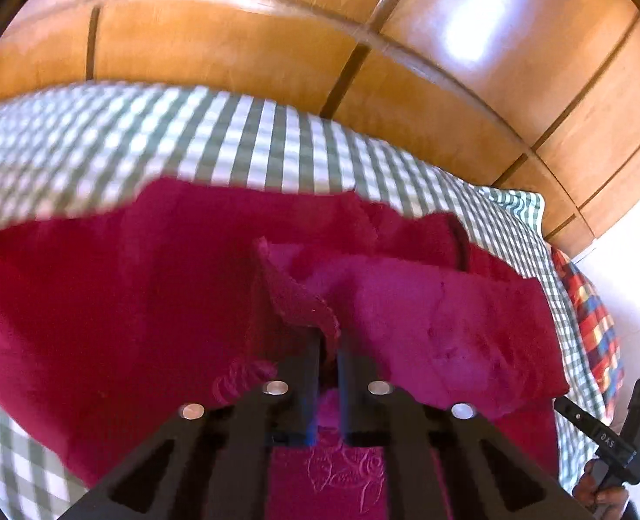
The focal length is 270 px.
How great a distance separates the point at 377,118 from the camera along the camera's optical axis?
14.43 inches

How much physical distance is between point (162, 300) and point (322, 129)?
0.838ft

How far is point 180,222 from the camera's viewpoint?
0.145 m

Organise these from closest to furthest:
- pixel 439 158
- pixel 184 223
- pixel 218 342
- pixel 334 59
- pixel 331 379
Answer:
pixel 331 379, pixel 218 342, pixel 184 223, pixel 334 59, pixel 439 158

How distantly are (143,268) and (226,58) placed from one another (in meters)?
0.311

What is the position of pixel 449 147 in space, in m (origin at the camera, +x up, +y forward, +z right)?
(0.206, 0.415, 0.233)

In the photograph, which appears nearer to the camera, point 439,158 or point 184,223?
point 184,223

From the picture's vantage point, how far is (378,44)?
269 mm

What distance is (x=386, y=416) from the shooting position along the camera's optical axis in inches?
2.51

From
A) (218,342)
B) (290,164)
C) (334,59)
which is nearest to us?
(218,342)

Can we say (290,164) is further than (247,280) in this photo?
Yes

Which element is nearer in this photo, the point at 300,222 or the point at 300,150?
the point at 300,222

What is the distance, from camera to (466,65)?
0.929 ft

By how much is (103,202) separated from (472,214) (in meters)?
0.425

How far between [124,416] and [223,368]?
5.7cm

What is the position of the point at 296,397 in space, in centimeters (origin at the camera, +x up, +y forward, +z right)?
(-4.1, 7.3, -0.7)

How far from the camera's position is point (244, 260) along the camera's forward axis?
0.152 metres

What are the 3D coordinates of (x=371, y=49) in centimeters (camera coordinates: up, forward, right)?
(28.8, 27.7, 6.7)

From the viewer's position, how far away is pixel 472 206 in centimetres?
36.2

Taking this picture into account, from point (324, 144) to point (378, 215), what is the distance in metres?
0.108

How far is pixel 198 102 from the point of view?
0.769 ft

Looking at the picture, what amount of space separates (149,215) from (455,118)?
1.491 ft

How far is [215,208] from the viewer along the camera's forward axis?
0.524ft
